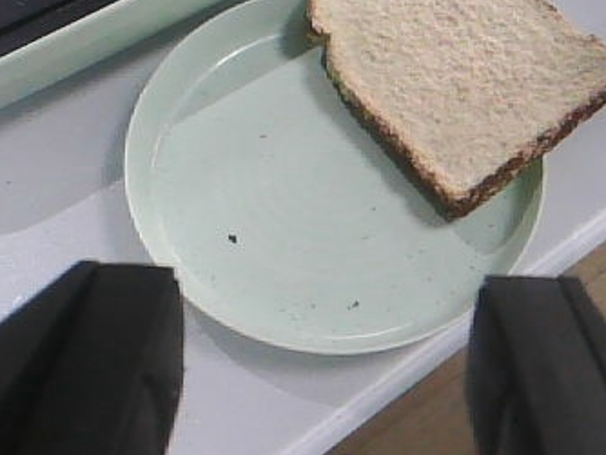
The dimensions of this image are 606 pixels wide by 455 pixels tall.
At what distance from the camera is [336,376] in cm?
37.1

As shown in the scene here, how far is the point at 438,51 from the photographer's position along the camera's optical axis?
0.41 m

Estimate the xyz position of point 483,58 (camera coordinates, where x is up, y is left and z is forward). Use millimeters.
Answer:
(77, -83, 401)

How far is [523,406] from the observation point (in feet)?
0.30

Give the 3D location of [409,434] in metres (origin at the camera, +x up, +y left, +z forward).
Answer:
(-0.252, -0.131, 1.129)

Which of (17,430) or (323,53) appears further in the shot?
(323,53)

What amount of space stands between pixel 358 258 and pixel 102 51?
0.15m

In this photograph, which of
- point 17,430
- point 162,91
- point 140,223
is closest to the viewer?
point 17,430

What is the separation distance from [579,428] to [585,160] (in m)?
0.35

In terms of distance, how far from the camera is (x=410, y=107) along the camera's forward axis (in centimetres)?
39.5

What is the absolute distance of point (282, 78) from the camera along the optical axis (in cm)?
42.7

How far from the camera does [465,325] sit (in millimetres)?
374

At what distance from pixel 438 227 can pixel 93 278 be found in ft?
0.97

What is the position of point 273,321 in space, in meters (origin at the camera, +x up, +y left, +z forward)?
(-0.038, 0.012, 0.374)

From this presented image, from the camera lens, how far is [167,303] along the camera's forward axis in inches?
4.32

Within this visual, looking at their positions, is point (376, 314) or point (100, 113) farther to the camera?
point (100, 113)

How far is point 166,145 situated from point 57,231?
0.197ft

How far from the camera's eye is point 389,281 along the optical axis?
383 mm

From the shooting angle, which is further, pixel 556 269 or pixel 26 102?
pixel 26 102

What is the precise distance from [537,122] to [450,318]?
0.09 meters

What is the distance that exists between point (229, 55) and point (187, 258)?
0.349 ft

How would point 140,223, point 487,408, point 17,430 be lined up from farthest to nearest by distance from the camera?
point 140,223 → point 487,408 → point 17,430

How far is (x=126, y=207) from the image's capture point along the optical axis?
402 millimetres
